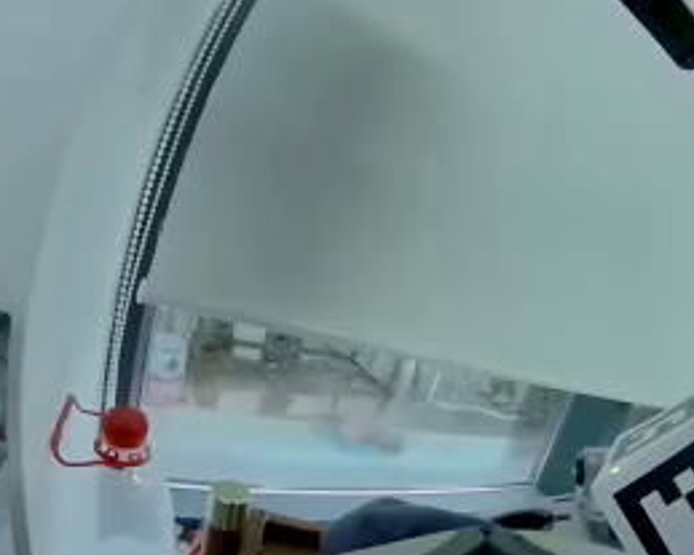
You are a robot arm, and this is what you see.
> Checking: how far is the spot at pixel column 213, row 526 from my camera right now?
8.7 inches
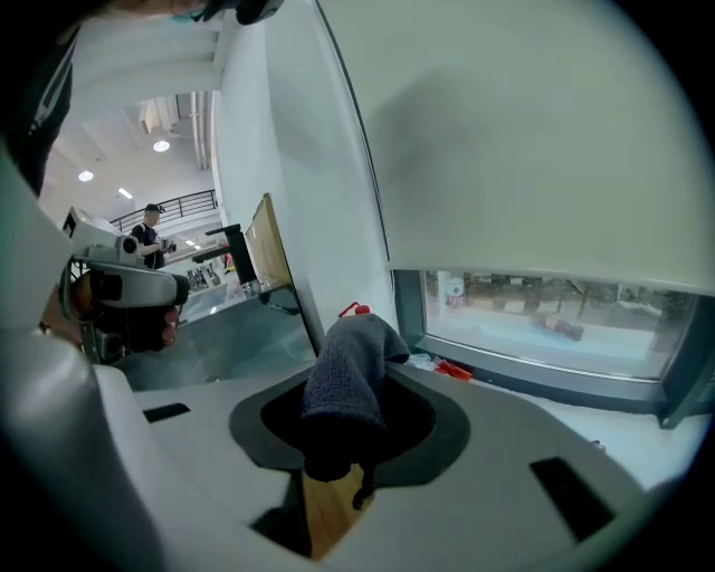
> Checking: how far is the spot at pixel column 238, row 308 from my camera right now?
9.5 inches
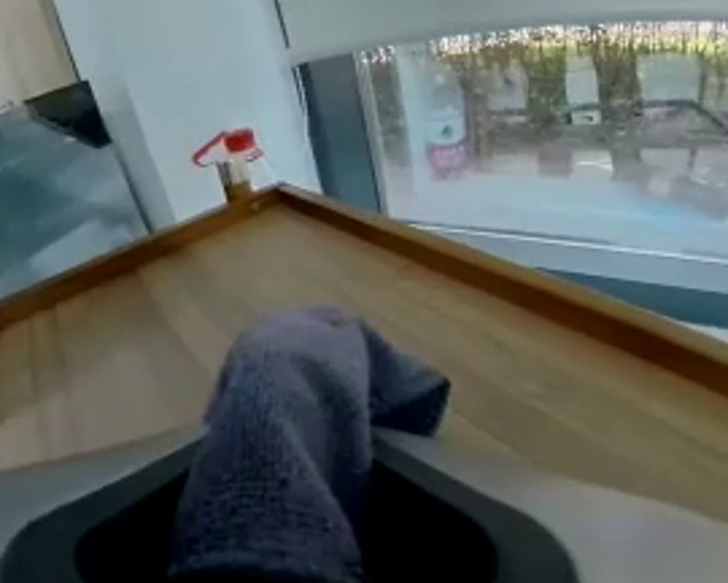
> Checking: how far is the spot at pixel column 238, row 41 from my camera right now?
15.9 inches
